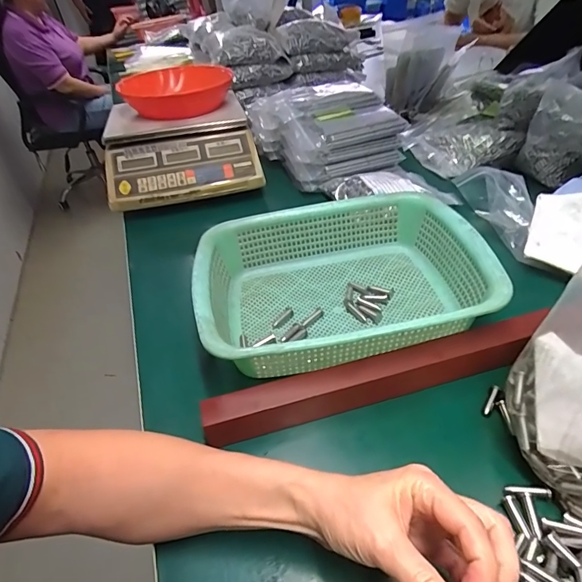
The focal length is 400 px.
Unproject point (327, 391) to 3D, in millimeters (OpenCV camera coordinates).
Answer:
(32, 87, 345)

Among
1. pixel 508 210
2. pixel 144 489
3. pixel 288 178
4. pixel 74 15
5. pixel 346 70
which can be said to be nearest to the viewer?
pixel 144 489

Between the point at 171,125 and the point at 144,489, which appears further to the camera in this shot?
the point at 171,125

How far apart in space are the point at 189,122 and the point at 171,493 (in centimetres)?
59.7

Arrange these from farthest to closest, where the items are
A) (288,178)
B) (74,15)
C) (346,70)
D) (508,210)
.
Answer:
1. (74,15)
2. (346,70)
3. (288,178)
4. (508,210)

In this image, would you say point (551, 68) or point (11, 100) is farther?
point (11, 100)

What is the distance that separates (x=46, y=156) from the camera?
1926 millimetres

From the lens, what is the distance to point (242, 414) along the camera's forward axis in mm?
330

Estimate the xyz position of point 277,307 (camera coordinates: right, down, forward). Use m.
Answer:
(-0.016, 0.020, 0.479)

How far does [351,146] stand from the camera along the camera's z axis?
666 millimetres

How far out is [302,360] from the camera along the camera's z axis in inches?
14.53

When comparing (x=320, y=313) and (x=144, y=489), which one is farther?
(x=320, y=313)

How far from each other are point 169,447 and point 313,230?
1.015ft

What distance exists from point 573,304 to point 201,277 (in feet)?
1.058

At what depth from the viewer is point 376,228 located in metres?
0.517

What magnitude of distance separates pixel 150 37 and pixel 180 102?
1.440m

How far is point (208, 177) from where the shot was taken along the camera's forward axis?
2.162 feet

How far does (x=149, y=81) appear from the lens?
794 mm

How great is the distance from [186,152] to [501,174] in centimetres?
48.8

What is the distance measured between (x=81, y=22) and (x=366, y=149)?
8.029 feet

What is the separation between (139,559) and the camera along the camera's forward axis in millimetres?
505

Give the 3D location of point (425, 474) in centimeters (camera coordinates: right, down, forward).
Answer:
(8.1, 11.0, 23.7)

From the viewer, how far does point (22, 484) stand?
25.8 cm
